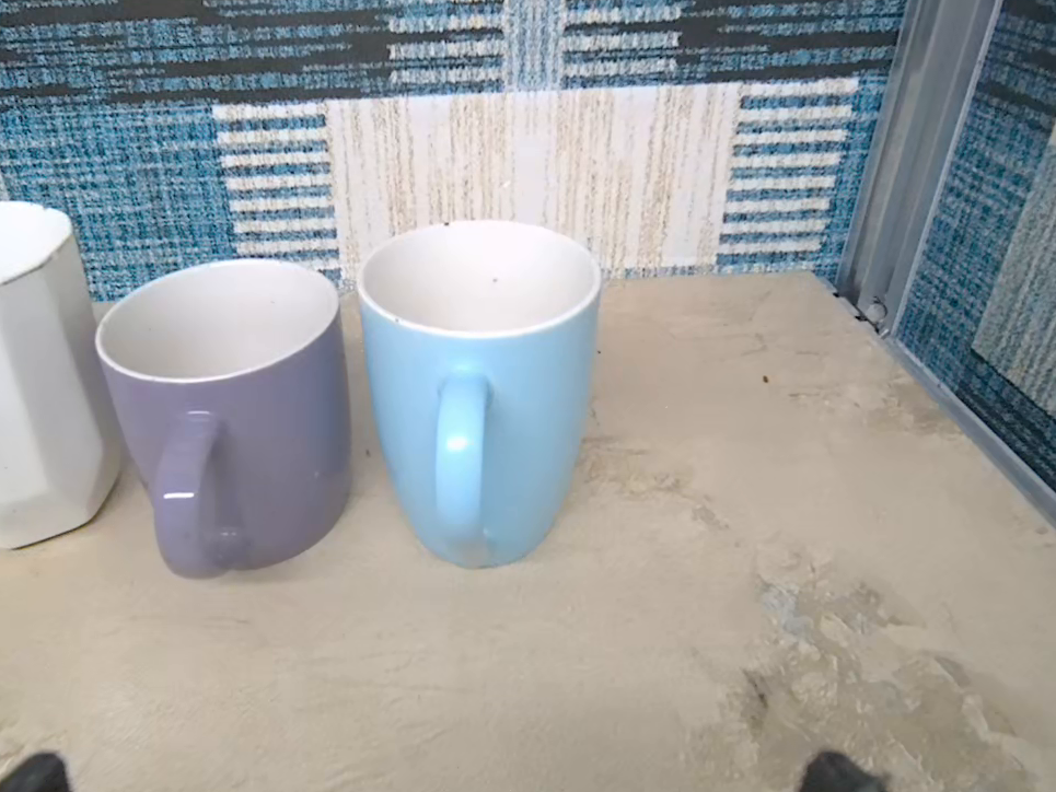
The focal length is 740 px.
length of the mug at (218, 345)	11.5 cm
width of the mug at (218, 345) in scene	7.6 cm
